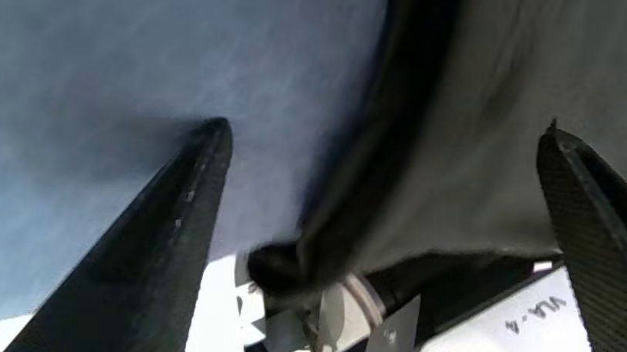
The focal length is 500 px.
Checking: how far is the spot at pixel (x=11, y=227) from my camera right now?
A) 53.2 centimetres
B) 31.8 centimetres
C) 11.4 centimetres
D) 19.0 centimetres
C
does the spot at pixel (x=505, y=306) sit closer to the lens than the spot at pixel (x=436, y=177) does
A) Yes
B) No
B
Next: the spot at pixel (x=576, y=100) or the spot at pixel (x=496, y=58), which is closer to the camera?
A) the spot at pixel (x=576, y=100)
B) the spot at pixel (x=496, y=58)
B
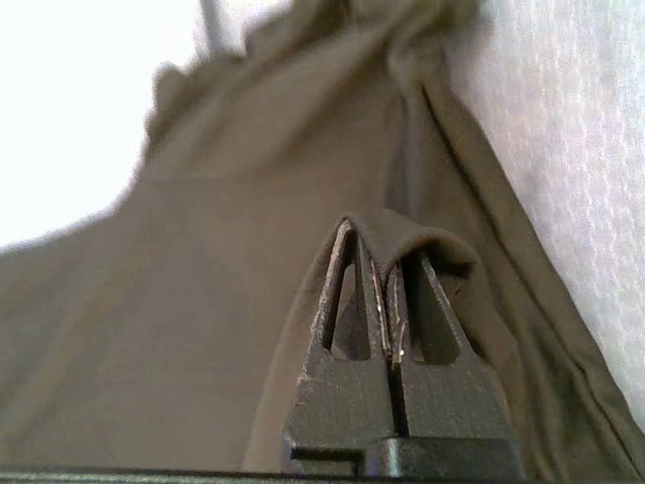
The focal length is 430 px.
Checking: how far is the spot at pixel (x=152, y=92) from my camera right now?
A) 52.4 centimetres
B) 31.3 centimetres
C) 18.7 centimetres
B
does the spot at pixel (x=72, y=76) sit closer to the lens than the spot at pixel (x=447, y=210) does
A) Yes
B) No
B
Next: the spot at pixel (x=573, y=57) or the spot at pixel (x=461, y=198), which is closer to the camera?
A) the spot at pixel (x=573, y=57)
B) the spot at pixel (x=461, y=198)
A
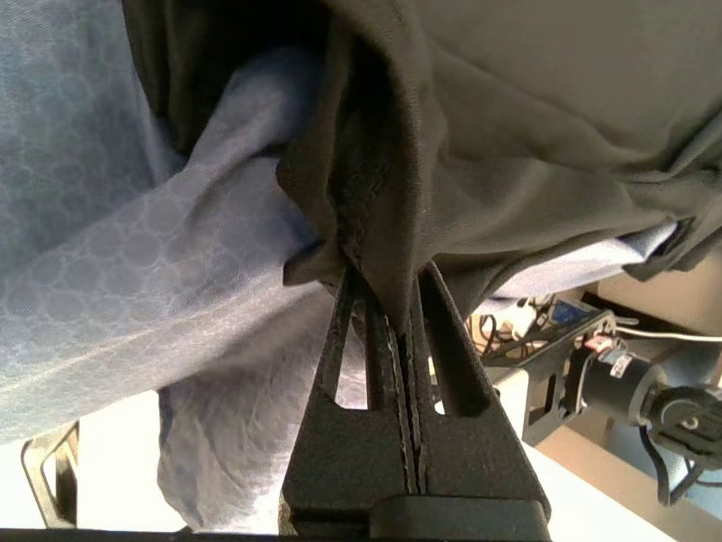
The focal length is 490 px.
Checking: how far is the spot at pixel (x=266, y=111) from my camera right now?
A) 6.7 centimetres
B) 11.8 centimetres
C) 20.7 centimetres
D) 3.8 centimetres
B
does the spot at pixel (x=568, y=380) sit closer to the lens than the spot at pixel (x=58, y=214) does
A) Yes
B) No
B
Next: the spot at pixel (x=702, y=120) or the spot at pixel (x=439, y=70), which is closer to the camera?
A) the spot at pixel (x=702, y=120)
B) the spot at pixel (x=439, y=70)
B
